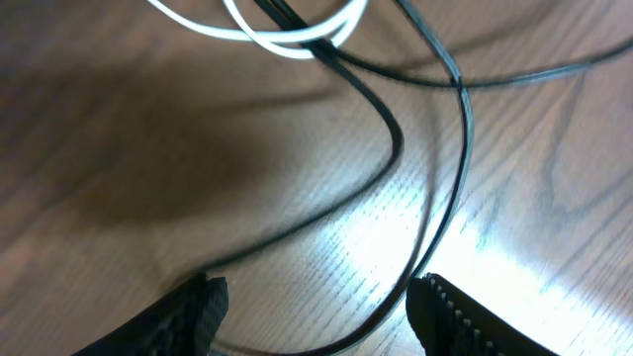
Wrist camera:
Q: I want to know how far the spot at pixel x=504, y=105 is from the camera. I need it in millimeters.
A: Roughly 183 millimeters from the viewpoint.
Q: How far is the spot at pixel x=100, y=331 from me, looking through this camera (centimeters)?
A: 16.2 centimeters or so.
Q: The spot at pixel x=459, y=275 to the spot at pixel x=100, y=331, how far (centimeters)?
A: Just about 19.9 centimeters.
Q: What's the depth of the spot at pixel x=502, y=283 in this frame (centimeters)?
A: About 19.7 centimeters from the camera.
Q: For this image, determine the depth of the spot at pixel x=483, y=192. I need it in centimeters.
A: Roughly 18.7 centimeters.
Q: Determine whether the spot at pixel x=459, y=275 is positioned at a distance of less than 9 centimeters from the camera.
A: No
